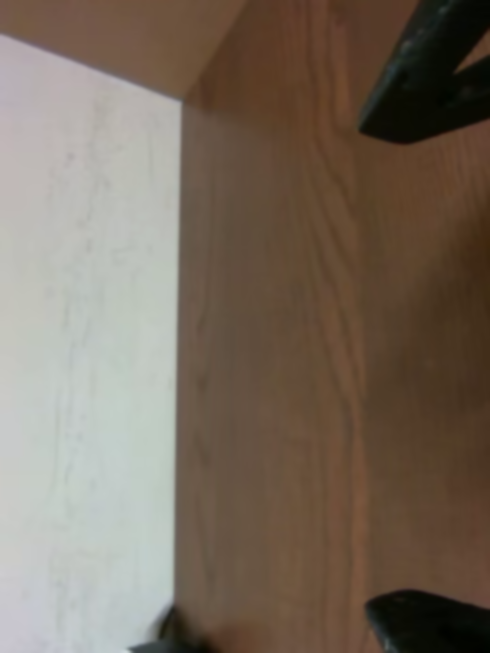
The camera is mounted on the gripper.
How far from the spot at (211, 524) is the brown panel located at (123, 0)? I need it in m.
0.596 m.
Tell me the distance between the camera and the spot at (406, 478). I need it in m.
0.266 m.
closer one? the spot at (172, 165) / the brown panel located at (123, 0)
The brown panel located at (123, 0).
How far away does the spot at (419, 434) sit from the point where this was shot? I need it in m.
0.263 m.
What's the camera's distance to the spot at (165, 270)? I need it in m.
0.606 m.
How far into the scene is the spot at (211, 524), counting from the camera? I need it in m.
0.471 m.
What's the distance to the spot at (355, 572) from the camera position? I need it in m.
0.289 m.
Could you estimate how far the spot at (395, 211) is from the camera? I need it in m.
0.306 m.
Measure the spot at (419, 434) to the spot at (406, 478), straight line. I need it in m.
0.029 m.
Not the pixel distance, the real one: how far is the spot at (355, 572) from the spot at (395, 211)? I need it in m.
0.248 m.
